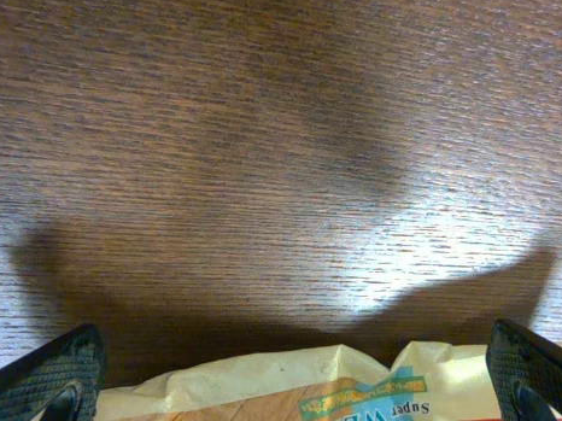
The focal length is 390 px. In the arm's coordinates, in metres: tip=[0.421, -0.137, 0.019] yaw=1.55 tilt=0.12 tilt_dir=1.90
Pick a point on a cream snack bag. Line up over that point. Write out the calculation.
Cream snack bag: at (323, 384)
Spot straight below the gripper: (287, 280)
Error right in the image: about 0.009 m
Error up in the image: about -0.025 m
Image right, in the arm's axes = (cos(yaw), sin(yaw)) = (cos(1.55), sin(1.55)) = (0.021, 1.000)
Image up, in the arm's axes = (-sin(yaw), cos(yaw)) = (-1.000, 0.021)
Move = error right * image right + error up * image up = 0.009 * (0.021, 1.000) + (-0.025) * (-1.000, 0.021) = (0.025, 0.008) m
Goal = tip + move = (0.421, -0.137) + (0.025, 0.008) = (0.446, -0.129) m
Length of the move = sqrt(0.025^2 + 0.008^2) = 0.026 m
Already lined up (within 0.02 m)? 0.026 >= 0.02, so no
